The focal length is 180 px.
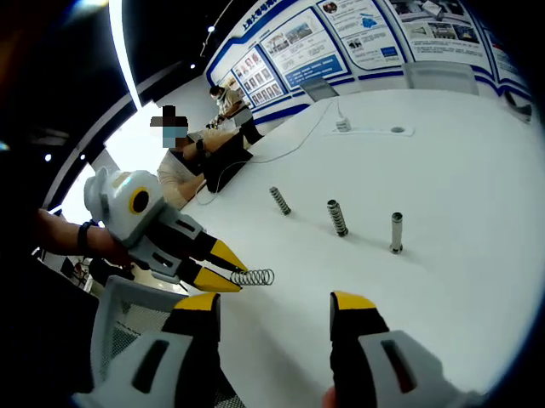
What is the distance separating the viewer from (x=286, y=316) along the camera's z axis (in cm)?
18.6

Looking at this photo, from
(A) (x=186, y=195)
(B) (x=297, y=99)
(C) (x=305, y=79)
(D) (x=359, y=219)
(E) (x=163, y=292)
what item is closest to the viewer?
(D) (x=359, y=219)

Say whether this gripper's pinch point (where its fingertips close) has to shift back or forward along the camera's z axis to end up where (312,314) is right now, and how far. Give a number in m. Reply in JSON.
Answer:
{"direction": "forward", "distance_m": 0.048}

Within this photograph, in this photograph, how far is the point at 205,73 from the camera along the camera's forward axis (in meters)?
3.274

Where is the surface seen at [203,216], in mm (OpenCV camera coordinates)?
(-226, 19, 525)

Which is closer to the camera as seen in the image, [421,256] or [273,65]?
[421,256]

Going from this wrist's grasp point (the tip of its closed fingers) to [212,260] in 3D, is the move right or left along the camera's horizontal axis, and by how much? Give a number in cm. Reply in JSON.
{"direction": "left", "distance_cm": 7.5}

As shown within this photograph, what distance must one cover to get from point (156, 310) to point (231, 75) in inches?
159.79

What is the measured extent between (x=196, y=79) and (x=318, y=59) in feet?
10.909

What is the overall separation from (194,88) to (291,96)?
8.896 ft

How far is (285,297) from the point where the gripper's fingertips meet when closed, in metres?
0.094

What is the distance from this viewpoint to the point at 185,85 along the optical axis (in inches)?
126.09

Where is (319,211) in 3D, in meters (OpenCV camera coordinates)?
(0.073, 0.002, 0.291)

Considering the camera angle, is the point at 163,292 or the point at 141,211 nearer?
the point at 141,211

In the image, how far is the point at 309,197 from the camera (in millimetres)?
331

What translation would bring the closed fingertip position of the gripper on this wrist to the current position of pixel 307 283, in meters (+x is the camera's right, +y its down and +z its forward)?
(0.035, 0.029, 0.081)

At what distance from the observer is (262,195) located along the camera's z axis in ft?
1.410

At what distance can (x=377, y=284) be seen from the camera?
16.0 cm

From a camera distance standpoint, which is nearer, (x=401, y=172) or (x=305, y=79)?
(x=401, y=172)

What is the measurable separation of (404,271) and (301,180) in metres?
0.285

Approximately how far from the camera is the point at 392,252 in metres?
0.176

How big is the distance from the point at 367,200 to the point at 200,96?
4.773 meters

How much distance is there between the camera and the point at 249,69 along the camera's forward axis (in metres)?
2.478

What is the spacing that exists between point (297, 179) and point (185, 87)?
469.2cm

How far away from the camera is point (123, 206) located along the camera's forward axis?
0.388 ft

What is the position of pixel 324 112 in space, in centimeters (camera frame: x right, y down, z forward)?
(22.8, -46.6, 74.1)

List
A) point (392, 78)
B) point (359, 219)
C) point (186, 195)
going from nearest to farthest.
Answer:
point (359, 219) < point (186, 195) < point (392, 78)
